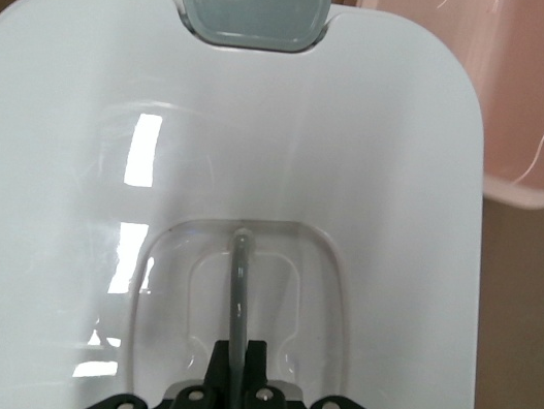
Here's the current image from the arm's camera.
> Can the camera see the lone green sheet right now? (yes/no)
No
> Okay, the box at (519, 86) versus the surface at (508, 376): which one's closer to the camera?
The box at (519, 86), I think.
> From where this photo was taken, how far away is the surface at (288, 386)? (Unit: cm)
Somewhere near 17.0 cm.
